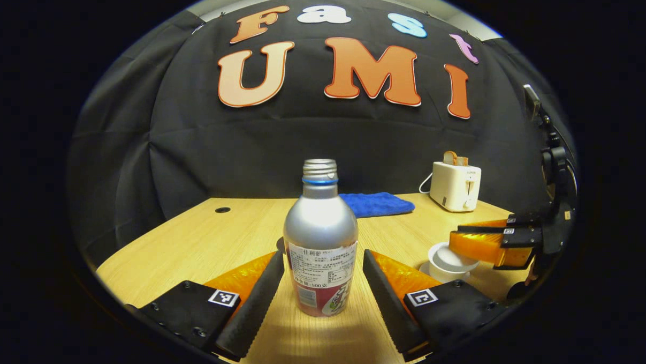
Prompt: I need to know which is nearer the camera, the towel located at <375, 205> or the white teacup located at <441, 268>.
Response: the white teacup

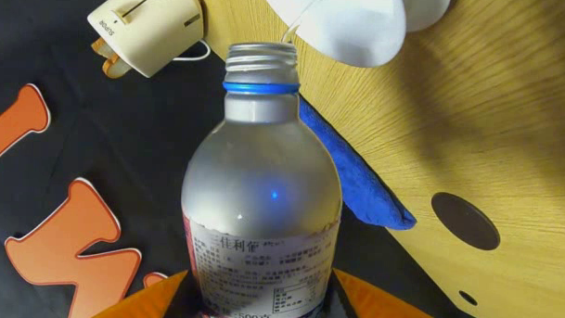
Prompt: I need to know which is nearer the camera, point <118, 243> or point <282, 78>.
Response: point <282, 78>

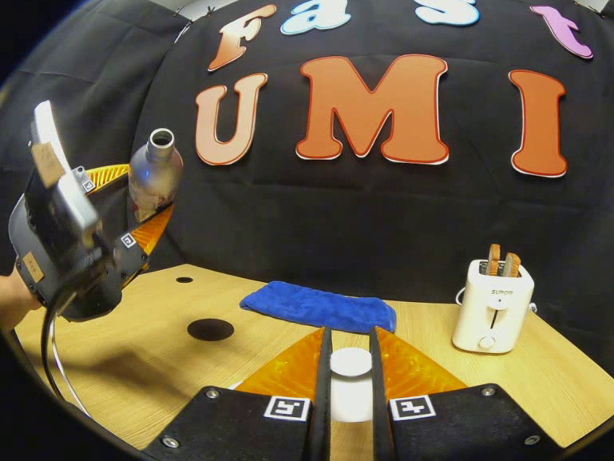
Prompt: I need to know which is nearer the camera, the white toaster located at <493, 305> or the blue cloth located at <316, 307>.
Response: the white toaster

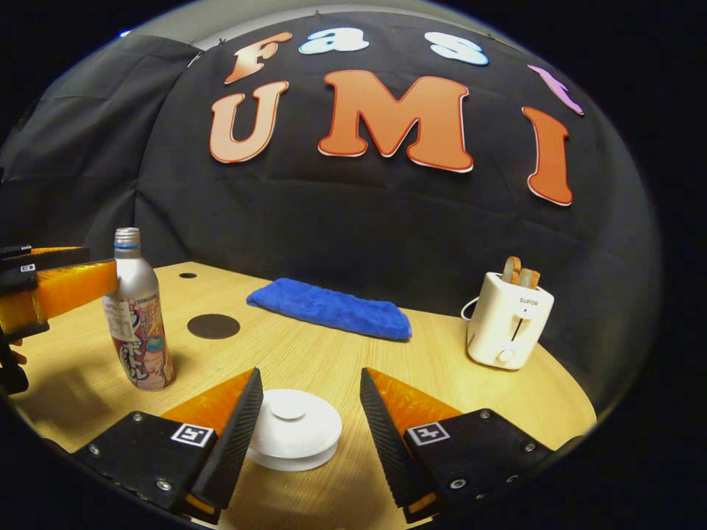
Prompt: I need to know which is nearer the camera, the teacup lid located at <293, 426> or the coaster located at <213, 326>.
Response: the teacup lid

